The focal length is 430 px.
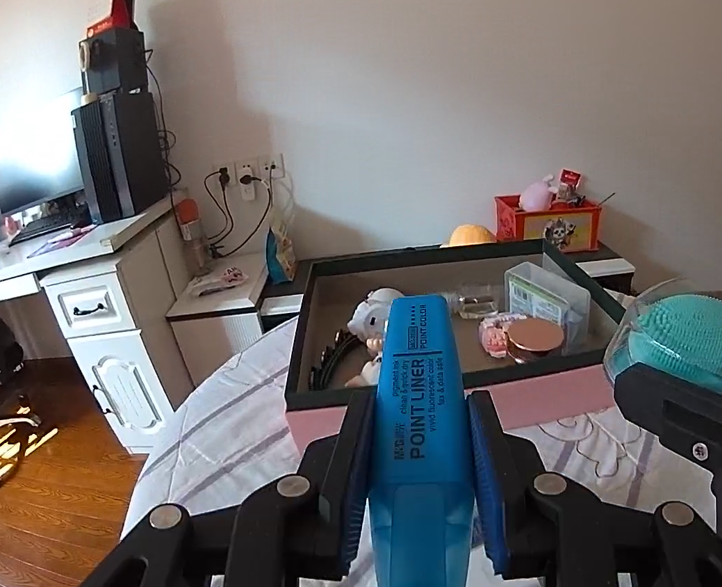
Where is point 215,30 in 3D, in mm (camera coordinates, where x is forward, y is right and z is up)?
(1207, -526, 887)

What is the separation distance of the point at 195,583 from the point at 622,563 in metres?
0.079

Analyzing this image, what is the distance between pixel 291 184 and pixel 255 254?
0.891 ft

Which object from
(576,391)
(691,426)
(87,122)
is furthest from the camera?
(87,122)

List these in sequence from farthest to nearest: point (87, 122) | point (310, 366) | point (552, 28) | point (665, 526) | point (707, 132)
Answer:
point (707, 132) > point (552, 28) > point (87, 122) > point (310, 366) > point (665, 526)

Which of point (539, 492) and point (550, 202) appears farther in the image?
point (550, 202)

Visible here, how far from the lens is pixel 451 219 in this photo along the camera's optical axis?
149.9cm

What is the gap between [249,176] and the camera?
55.89 inches

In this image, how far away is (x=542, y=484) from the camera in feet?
0.238

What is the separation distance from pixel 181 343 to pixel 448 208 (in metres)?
1.012

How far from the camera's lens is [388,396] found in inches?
4.51

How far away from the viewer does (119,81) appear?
3.342ft

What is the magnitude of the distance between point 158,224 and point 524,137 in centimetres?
126.8

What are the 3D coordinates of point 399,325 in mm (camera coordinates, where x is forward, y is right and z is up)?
(138, 12, -10)

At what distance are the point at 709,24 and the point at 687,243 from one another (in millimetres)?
1058

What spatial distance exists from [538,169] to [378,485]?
5.106 ft

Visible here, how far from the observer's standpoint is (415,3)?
1188 mm

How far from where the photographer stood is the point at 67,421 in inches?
56.53

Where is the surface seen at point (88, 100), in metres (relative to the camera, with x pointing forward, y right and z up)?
(0.978, -0.821, 0.553)

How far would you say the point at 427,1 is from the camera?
1.185m

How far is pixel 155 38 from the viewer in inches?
47.25

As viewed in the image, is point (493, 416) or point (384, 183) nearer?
point (493, 416)
